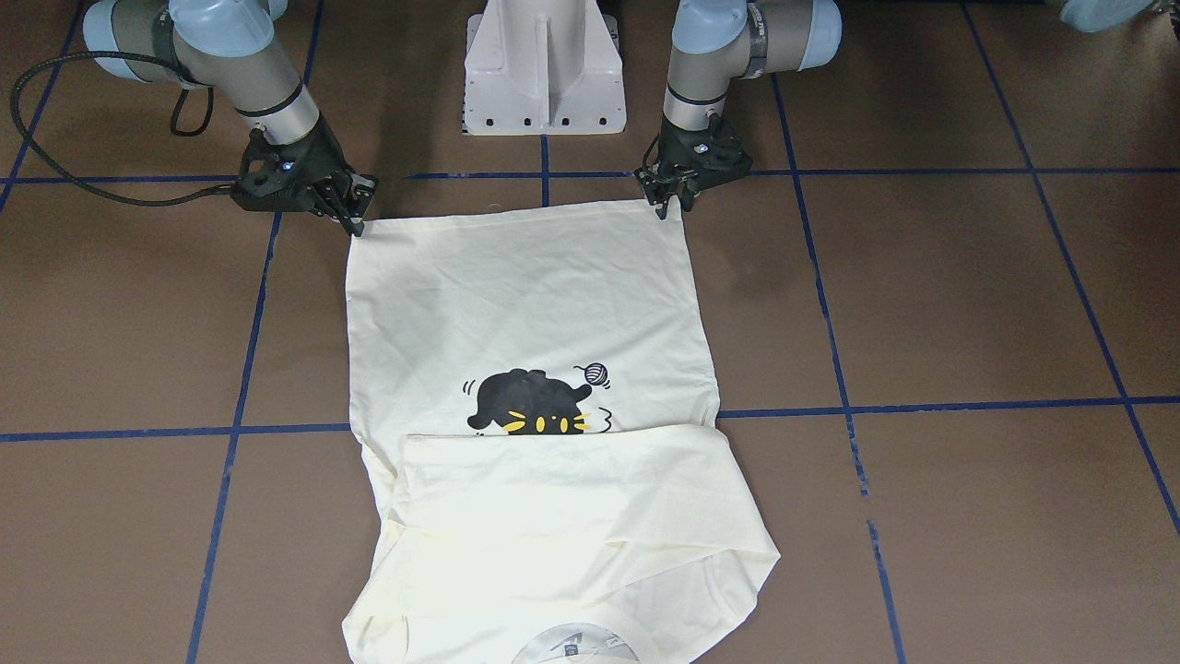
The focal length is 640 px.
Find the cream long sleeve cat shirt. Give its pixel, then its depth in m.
(555, 477), 0.799 m
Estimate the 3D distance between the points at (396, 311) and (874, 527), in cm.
68.8
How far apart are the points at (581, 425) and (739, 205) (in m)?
0.438
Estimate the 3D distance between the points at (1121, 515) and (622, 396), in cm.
65.4
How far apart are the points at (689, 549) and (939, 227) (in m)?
0.648
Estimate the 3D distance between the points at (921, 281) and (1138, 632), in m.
0.502
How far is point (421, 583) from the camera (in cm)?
73.5
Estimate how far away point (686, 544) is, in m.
0.768
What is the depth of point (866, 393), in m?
0.875
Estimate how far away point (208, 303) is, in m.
0.883
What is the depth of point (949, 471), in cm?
83.1
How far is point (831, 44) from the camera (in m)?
0.733
